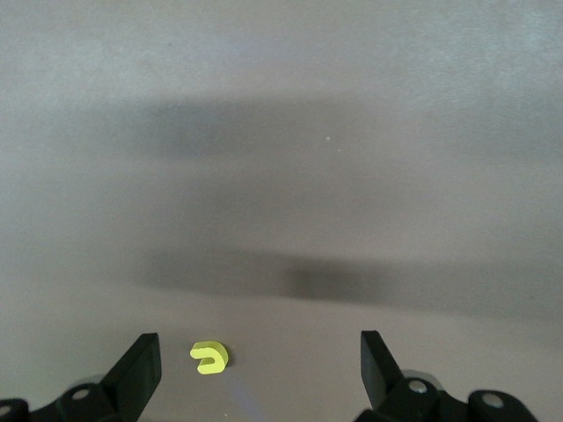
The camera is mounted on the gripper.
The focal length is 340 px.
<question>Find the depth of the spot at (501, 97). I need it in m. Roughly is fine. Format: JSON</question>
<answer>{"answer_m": 0.16}</answer>
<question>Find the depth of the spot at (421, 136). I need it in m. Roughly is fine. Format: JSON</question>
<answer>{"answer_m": 0.18}</answer>
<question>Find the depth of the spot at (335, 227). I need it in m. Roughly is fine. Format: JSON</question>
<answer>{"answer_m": 0.20}</answer>
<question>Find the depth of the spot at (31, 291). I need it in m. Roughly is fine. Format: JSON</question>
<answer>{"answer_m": 0.27}</answer>
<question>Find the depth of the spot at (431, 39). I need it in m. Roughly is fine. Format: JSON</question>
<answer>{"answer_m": 0.16}</answer>
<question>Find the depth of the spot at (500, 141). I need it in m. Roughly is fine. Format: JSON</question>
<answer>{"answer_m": 0.17}</answer>
